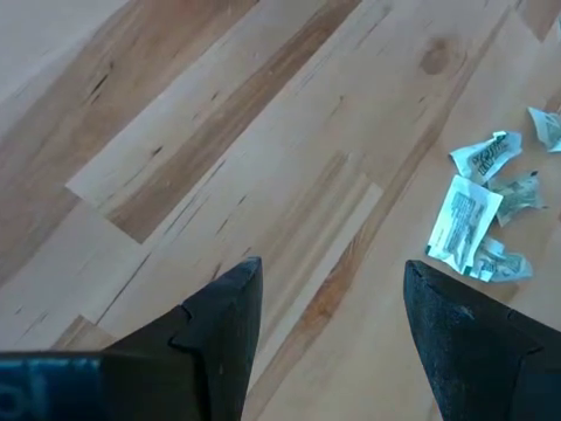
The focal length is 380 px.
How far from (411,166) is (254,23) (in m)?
0.13

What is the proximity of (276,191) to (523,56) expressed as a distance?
0.24 meters

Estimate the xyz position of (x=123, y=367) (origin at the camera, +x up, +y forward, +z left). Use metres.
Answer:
(-0.017, 0.041, 0.017)

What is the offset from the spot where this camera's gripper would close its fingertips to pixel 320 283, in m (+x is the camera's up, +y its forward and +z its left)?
(-0.021, 0.104, -0.006)

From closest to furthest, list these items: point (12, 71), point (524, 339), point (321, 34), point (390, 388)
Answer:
point (524, 339) → point (12, 71) → point (390, 388) → point (321, 34)

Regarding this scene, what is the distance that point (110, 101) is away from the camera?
0.633 ft

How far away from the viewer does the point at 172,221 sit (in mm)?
193

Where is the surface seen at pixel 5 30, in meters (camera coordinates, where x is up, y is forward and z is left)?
(0.083, 0.183, 0.127)

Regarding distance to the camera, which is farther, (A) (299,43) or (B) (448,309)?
(A) (299,43)

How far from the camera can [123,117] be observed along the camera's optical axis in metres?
0.19

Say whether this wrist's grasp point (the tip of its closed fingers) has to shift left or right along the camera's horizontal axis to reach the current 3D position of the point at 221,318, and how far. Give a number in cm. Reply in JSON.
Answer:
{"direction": "left", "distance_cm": 2.8}

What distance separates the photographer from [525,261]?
0.25 meters

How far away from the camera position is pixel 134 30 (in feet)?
0.66

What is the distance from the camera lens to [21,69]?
0.600 ft

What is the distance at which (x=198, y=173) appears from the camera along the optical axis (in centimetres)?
20.1

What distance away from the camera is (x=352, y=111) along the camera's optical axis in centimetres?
23.6

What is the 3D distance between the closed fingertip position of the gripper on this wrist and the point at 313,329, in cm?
10.8

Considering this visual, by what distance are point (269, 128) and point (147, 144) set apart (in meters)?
0.07

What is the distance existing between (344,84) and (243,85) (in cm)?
6.5

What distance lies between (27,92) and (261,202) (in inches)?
4.76

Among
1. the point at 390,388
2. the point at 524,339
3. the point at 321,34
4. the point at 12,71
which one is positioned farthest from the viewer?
the point at 321,34

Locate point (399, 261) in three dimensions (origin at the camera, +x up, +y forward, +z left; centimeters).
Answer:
(-3.1, 23.0, -7.4)

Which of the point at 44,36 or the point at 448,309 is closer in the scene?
the point at 448,309

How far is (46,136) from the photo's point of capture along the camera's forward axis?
0.18 meters

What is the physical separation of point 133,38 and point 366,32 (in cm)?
14.4

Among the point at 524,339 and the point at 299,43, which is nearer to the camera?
the point at 524,339

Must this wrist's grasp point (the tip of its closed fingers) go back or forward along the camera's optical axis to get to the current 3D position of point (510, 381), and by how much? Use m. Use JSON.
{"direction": "back", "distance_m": 0.048}
